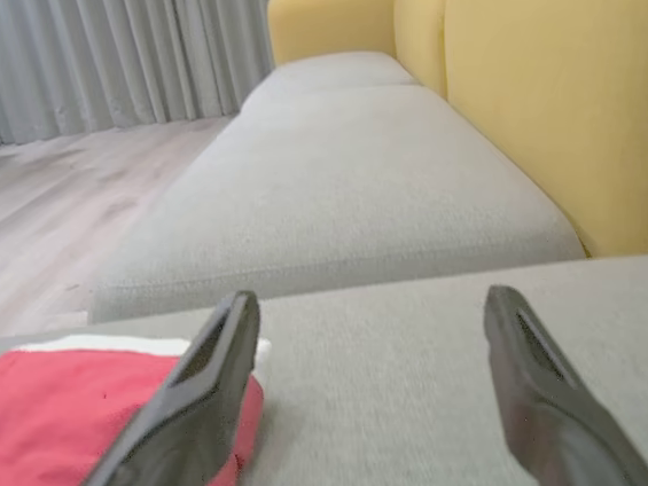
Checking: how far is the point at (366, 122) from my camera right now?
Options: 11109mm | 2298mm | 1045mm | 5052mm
1045mm
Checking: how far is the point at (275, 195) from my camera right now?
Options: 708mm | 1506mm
708mm
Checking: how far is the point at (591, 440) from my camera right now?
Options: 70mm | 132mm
70mm
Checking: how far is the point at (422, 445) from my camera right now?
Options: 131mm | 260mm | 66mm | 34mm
260mm
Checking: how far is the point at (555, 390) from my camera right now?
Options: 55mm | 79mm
79mm
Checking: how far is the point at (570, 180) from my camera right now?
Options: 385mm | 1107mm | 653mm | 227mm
653mm
